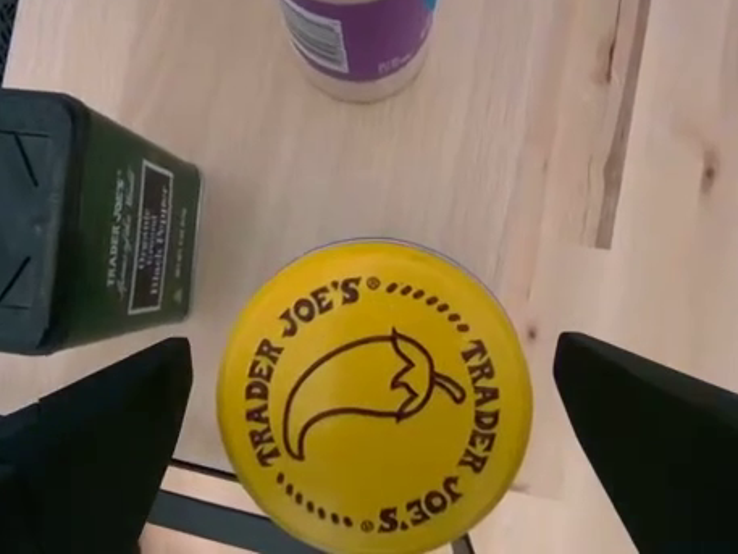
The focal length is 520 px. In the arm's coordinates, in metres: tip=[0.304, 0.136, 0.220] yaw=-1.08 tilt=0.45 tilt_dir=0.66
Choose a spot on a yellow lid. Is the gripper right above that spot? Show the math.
Yellow lid: at (373, 383)
Going straight down, the gripper lands at: (382, 359)
Error right in the image ≈ -0.001 m
Error up in the image ≈ 0.000 m
Image right, in the arm's axes = (cos(yaw), sin(yaw)) = (cos(-1.08), sin(-1.08)) = (0.471, -0.882)
Image up, in the arm's axes = (-sin(yaw), cos(yaw)) = (0.882, 0.471)
Move = error right · image right + error up · image up = -0.001 · (0.471, -0.882) + 0.000 · (0.882, 0.471) = (0.000, 0.001) m
New position = tip + move = (0.304, 0.136) + (0.000, 0.001) = (0.304, 0.137) m
Distance to move = √(0.000² + 0.001²) = 0.001 m
Lined up (within 0.02 m)? 0.001 < 0.02, so yes
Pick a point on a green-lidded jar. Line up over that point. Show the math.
Green-lidded jar: at (68, 201)
Going straight down, the gripper lands at: (382, 359)
Error right in the image ≈ -0.067 m
Error up in the image ≈ 0.034 m
Image right, in the arm's axes = (cos(yaw), sin(yaw)) = (cos(-1.08), sin(-1.08)) = (0.471, -0.882)
Image up, in the arm's axes = (-sin(yaw), cos(yaw)) = (0.882, 0.471)
Move = error right · image right + error up · image up = -0.067 · (0.471, -0.882) + 0.034 · (0.882, 0.471) = (-0.002, 0.075) m
New position = tip + move = (0.304, 0.136) + (-0.002, 0.075) = (0.302, 0.211) m
Distance to move = √((-0.002)² + 0.075²) = 0.075 m
Lined up already (within 0.02 m)? 0.075 ≥ 0.02, so no
